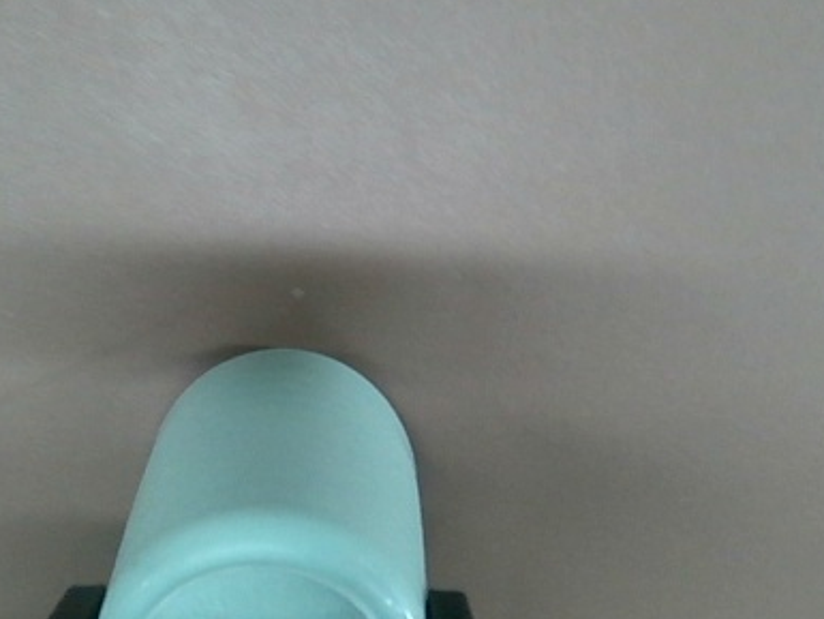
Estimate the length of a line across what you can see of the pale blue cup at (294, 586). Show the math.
Physical span ≈ 5.2 cm
Edge pixels: (110, 586), (424, 586)
Span in pixels = 424 - 110 = 314 px
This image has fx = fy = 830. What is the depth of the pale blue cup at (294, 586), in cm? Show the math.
Distance from the camera = focal length * physical span / span in pixels = 830 * 5.2 / 314 = 13.7 cm
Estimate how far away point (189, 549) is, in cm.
13.2
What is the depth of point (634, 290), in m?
0.21
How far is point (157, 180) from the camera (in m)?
0.21
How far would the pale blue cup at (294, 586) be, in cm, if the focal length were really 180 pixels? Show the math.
Distance from the camera = focal length * physical span / span in pixels = 180 * 5.2 / 314 = 3.0 cm
